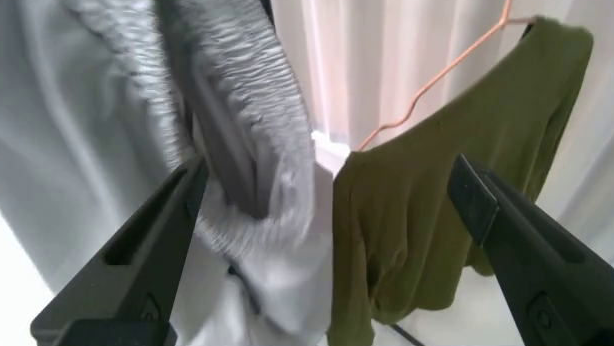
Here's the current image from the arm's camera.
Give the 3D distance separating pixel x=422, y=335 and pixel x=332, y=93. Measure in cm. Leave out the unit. 103
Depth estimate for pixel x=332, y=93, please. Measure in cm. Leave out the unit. 149
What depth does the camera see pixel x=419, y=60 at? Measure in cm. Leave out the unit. 113
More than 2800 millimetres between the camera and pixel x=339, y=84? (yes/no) no
